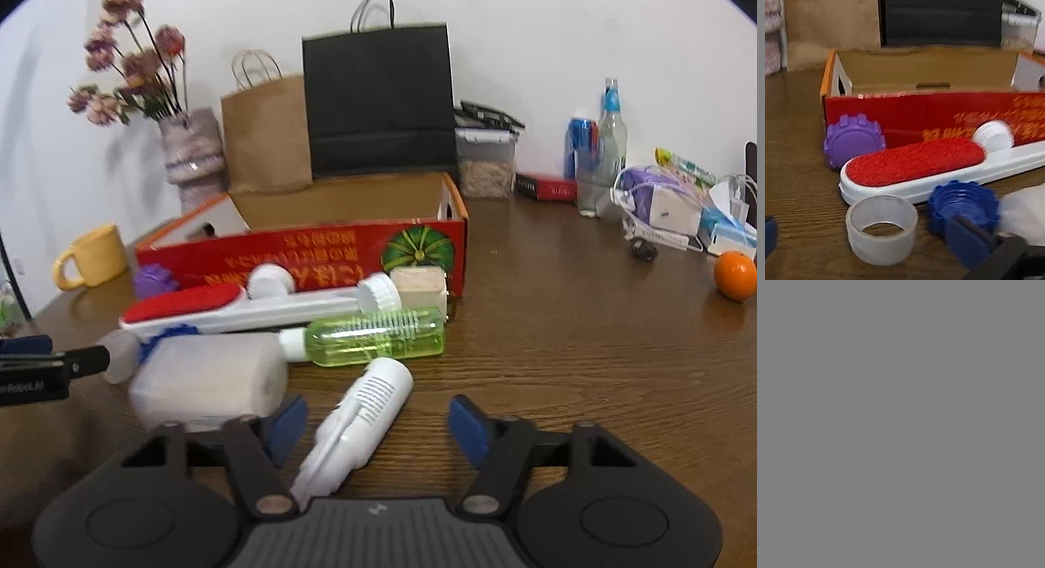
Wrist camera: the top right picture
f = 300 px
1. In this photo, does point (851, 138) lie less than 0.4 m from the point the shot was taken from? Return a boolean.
true
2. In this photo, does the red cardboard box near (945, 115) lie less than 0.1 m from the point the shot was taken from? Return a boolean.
false
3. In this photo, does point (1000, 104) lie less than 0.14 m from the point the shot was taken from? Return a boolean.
false
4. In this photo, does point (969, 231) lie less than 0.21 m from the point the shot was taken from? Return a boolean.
true
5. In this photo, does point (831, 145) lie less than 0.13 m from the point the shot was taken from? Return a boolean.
false
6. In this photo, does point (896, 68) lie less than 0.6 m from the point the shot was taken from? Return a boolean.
true
